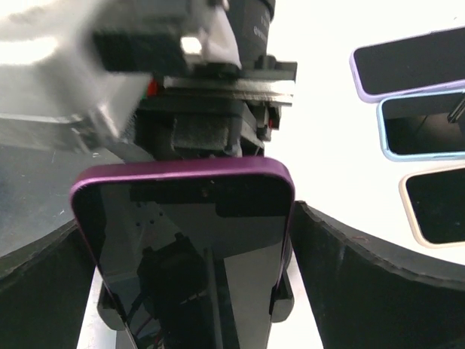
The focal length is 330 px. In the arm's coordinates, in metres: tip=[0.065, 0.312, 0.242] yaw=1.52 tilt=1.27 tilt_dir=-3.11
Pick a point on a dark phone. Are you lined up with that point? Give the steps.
Dark phone: pixel (463, 197)
Going straight down, the gripper lands at: (193, 209)
Error right in the picture: about 0.214 m
Error up in the picture: about 0.054 m
Picture right, in the arm's axes = (cos(yaw), sin(yaw)) = (cos(1.52), sin(1.52)) = (0.051, 0.999)
Picture up, in the arm's axes = (-sin(yaw), cos(yaw)) = (-0.999, 0.051)
Move = error right * picture right + error up * picture up = 0.214 * (0.051, 0.999) + 0.054 * (-0.999, 0.051) = (-0.043, 0.217) m
Target = tip + move = (0.065, 0.312) + (-0.043, 0.217) = (0.022, 0.529) m
Distance to move = sqrt((-0.043)^2 + 0.217^2) = 0.221 m
Lined up (within 0.02 m)? 0.221 >= 0.02, so no
